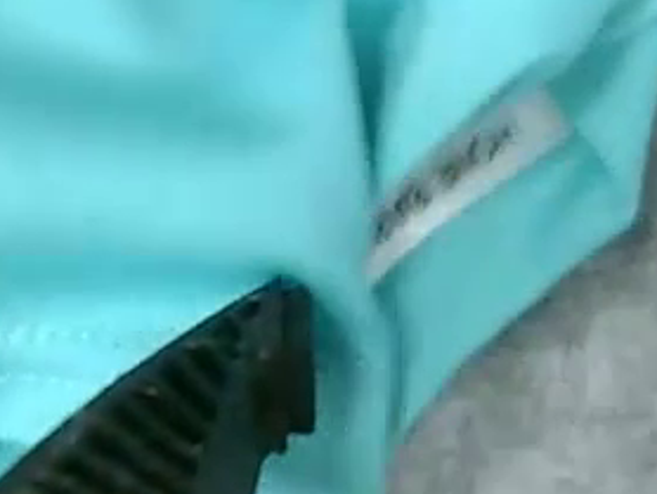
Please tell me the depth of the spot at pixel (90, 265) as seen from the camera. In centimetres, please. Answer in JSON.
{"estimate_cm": 14.5}
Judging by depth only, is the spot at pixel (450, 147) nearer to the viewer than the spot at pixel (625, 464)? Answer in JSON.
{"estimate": true}
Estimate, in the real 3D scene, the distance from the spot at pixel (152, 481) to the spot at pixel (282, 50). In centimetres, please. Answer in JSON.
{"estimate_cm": 5.9}
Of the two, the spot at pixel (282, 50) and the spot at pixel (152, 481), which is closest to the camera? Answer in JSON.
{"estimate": "spot at pixel (152, 481)"}
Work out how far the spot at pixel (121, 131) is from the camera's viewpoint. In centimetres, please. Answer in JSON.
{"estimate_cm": 13.9}
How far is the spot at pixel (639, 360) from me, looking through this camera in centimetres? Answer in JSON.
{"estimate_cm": 16.2}
